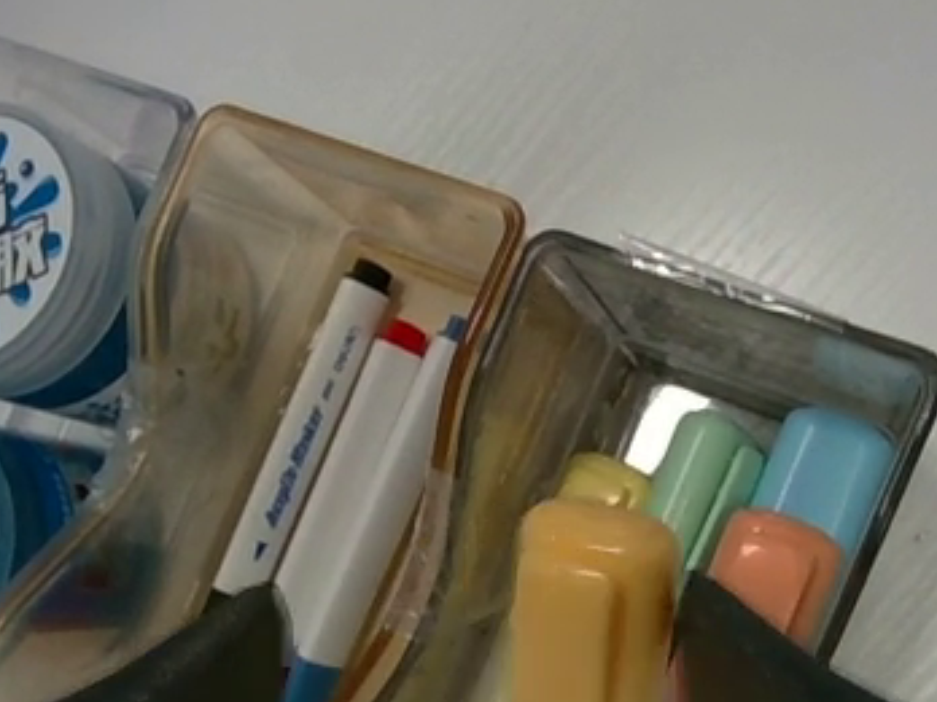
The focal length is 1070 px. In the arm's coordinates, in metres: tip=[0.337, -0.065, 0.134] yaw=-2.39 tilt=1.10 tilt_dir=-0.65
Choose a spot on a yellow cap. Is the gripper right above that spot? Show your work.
Yellow cap: pixel (599, 477)
Going straight down, the gripper lands at: (649, 638)
Offset right in the picture ≈ -0.005 m
Offset up in the picture ≈ 0.035 m
Picture right, in the arm's axes = (cos(yaw), sin(yaw)) = (cos(-2.39), sin(-2.39)) = (-0.731, -0.683)
Picture up, in the arm's axes = (-sin(yaw), cos(yaw)) = (0.683, -0.731)
Move = offset right · picture right + offset up · picture up = -0.005 · (-0.731, -0.683) + 0.035 · (0.683, -0.731) = (0.028, -0.022) m
Target = tip + move = (0.337, -0.065) + (0.028, -0.022) = (0.365, -0.087) m
Distance to move = √(0.028² + (-0.022)²) = 0.036 m
Lined up (within 0.02 m)? 0.036 ≥ 0.02, so no
